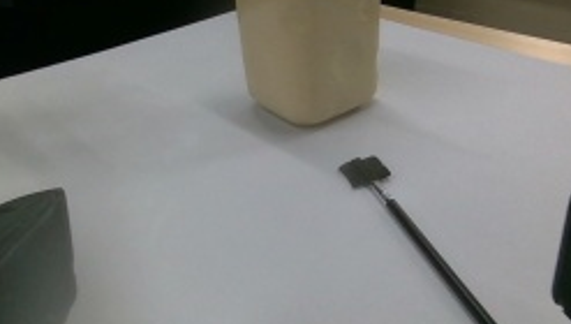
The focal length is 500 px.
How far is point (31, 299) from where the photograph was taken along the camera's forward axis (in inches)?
2.86

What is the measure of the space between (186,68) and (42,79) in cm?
15.0

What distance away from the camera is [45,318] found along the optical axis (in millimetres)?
76

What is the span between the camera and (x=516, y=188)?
0.943 feet

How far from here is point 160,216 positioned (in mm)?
293

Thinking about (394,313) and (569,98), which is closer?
(394,313)

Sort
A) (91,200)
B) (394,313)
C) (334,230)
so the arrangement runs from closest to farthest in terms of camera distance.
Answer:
(394,313), (334,230), (91,200)

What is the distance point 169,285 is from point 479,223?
162 millimetres

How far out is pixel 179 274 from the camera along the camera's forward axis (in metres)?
0.253

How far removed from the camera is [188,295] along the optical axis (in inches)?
9.44

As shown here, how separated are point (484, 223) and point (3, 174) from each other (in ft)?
1.043

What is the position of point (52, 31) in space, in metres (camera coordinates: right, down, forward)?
(-0.398, -0.223, 0.843)

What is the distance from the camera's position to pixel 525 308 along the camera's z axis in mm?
216

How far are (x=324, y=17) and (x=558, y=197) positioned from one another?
17.3cm

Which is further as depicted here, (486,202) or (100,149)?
(100,149)

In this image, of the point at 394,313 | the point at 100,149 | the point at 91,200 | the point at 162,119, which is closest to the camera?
the point at 394,313

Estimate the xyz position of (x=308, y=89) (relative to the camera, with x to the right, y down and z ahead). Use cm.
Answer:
(1.5, -5.0, 34.7)

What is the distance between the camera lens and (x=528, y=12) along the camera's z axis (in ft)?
4.795

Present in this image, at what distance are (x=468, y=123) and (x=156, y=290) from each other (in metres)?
0.237

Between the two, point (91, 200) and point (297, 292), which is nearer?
point (297, 292)

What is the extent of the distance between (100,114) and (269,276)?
9.81 inches

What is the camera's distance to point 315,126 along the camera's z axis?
0.371 m

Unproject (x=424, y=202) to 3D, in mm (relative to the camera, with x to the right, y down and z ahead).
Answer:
(77, 23, 284)
